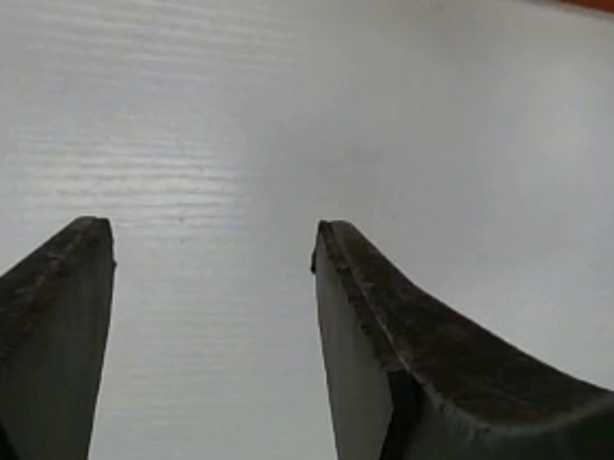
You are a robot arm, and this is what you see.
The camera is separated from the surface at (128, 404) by 33.9 centimeters.
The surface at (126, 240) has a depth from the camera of 31.1 centimeters.
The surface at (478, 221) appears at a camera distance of 39.7 centimeters.
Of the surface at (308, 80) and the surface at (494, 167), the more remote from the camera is the surface at (494, 167).
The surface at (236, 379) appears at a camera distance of 36.2 centimeters.
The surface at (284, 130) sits 32.7 centimeters from the camera.
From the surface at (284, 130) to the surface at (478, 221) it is 11.7 centimeters.
